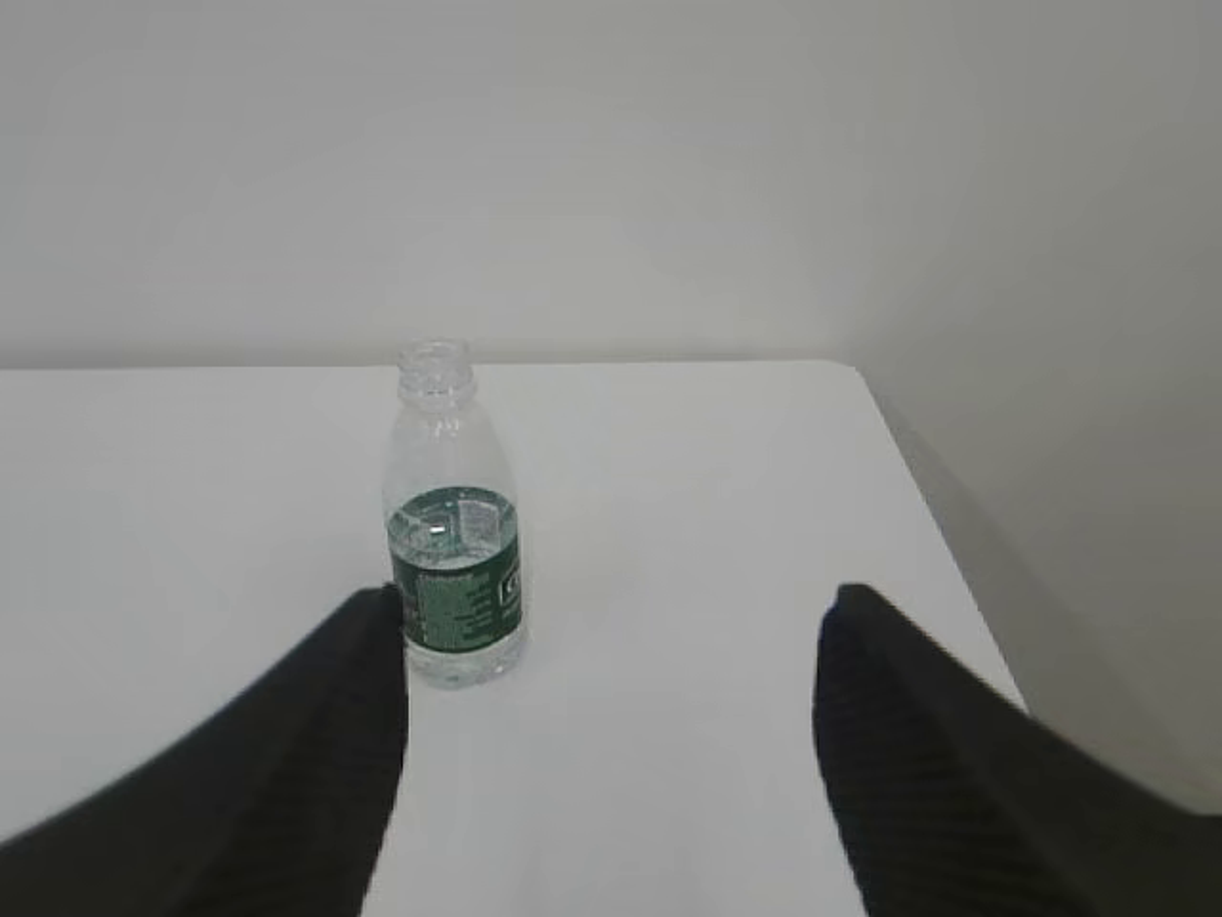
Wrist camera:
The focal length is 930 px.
What does the bottle measure across?
Answer: 0.057 m
